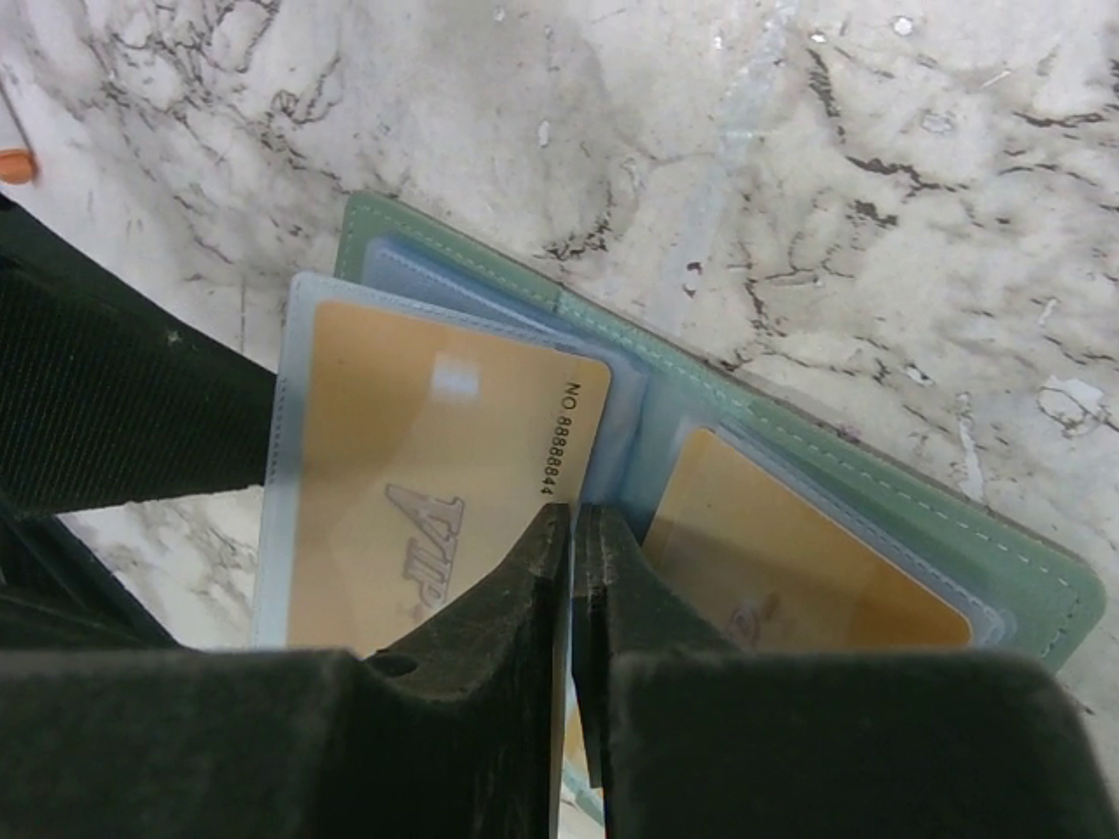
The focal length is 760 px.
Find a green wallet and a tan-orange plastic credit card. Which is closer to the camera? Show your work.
Green wallet: pixel (410, 257), depth ≈ 16.6 cm
Tan-orange plastic credit card: pixel (451, 409), depth ≈ 14.3 cm
Depths: 14.3 < 16.6
Answer: tan-orange plastic credit card
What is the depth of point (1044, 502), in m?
0.109
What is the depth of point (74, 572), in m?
0.313
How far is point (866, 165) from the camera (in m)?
0.112
